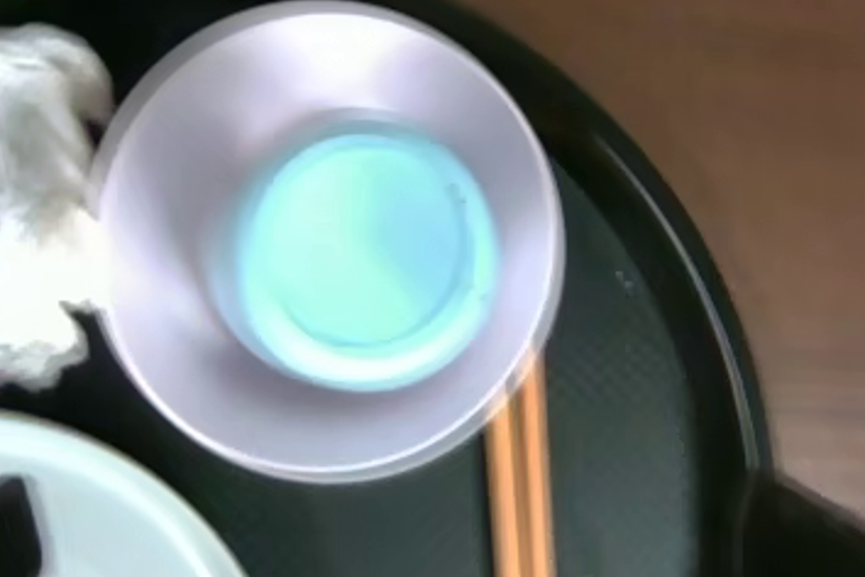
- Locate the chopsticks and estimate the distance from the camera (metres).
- [519, 526], 0.25 meters
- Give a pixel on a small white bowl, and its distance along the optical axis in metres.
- [179, 294], 0.21 meters
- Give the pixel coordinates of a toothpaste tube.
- I can't answer that: there isn't a toothpaste tube in the photo.
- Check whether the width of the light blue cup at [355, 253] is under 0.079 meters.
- Yes
